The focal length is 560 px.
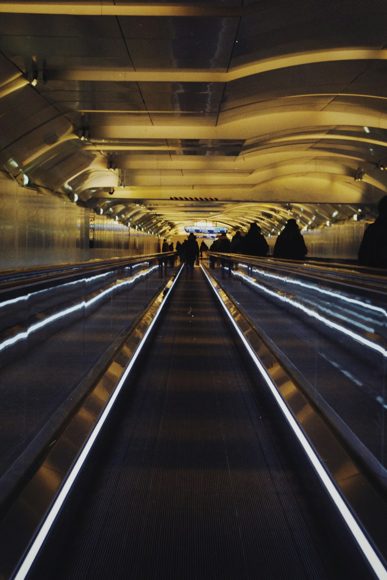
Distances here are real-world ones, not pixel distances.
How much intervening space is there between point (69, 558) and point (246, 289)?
31.5 ft

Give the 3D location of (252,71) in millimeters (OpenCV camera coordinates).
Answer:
(1182, -4354, 11211)

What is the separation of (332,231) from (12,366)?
1426 inches

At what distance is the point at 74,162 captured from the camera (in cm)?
2225

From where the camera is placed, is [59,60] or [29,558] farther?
[59,60]

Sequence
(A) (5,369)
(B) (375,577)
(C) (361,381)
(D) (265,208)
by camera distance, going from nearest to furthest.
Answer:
(B) (375,577)
(A) (5,369)
(C) (361,381)
(D) (265,208)

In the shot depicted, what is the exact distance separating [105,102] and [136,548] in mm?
12863

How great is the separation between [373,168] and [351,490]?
870 inches

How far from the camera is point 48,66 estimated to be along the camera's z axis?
37.7 ft

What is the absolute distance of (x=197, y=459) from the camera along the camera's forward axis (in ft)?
13.6

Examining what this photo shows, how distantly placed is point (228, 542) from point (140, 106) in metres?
12.8

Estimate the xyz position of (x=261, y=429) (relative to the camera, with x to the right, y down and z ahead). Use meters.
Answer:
(0.58, 1.19, 4.84)

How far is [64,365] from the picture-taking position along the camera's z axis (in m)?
4.58

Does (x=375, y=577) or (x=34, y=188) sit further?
(x=34, y=188)

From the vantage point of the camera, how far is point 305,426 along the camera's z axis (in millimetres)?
4281

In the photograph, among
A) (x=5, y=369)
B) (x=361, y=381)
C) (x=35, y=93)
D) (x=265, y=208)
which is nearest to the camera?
(x=5, y=369)

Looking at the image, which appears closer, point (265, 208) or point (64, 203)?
point (64, 203)

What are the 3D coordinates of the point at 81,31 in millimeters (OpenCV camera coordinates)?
(-1870, -4333, 9438)

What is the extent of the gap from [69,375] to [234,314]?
6836mm

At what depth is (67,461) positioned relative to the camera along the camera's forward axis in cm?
352

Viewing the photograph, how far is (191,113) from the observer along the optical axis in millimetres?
14734

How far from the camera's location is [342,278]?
5047 millimetres

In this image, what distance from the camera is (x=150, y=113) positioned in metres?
15.2
